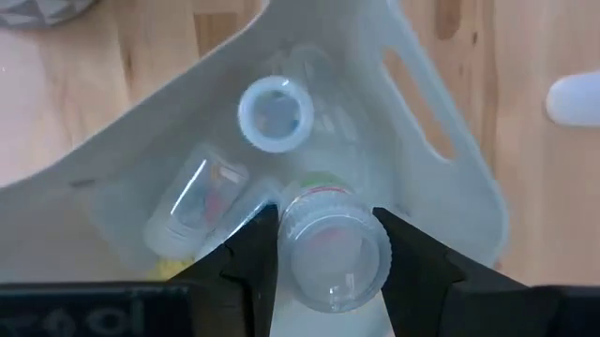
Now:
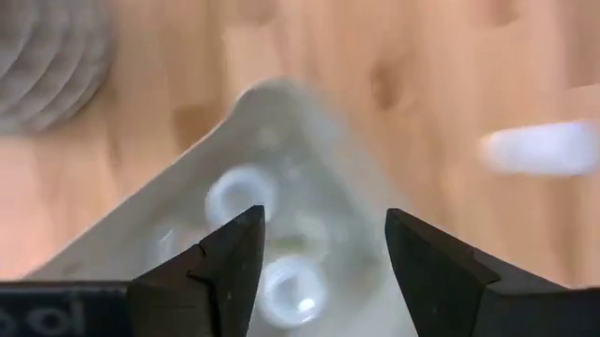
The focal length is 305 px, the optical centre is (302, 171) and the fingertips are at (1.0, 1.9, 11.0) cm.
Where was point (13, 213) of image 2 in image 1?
[19, 115]
